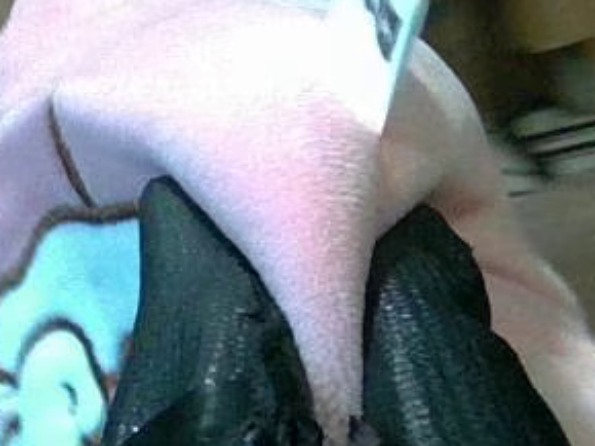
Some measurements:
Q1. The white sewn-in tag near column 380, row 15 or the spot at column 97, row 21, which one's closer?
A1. The white sewn-in tag near column 380, row 15.

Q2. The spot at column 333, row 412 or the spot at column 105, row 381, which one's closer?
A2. The spot at column 333, row 412.

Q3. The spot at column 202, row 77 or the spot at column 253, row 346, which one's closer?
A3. The spot at column 253, row 346.

